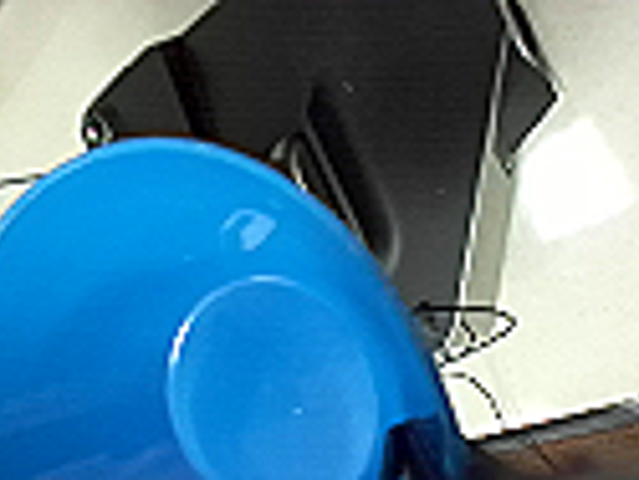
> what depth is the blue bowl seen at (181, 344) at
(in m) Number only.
0.191
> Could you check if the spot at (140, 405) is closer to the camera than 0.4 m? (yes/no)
Yes.
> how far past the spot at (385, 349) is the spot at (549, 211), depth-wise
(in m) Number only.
0.593
